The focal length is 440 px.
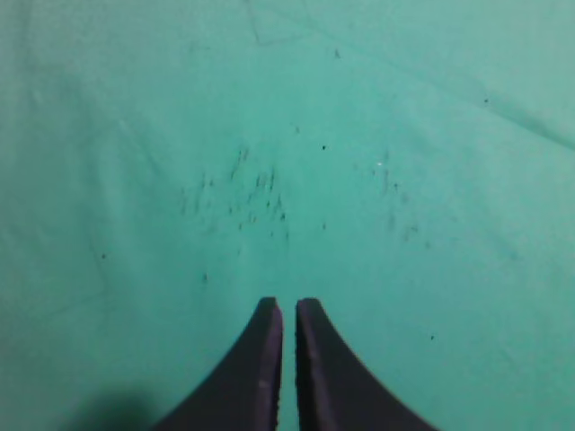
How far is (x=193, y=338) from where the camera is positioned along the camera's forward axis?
0.225m

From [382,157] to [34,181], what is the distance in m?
0.185

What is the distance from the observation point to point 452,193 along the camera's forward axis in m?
0.238

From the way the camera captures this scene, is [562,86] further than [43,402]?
Yes

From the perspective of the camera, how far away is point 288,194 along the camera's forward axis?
0.236 meters

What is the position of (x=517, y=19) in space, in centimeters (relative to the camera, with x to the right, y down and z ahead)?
(12.9, -10.2, 25.2)

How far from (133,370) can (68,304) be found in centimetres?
4.7

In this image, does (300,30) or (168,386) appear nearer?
(168,386)

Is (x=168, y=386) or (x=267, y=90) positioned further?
(x=267, y=90)

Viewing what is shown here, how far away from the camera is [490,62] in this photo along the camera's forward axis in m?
0.248

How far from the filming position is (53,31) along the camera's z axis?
9.68 inches

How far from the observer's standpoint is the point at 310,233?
0.233 m

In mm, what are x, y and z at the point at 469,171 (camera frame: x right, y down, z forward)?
(97, -15, 240)

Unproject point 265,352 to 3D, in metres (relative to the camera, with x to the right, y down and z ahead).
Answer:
(-0.005, 0.030, 0.086)

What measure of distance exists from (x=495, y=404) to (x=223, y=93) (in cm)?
21.5

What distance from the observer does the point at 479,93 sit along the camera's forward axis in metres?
0.246

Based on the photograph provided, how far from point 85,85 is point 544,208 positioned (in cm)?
25.6

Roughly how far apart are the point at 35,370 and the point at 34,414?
0.069ft

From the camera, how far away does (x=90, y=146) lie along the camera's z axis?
0.237 metres

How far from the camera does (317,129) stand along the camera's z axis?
0.791 feet

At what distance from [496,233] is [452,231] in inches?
0.91
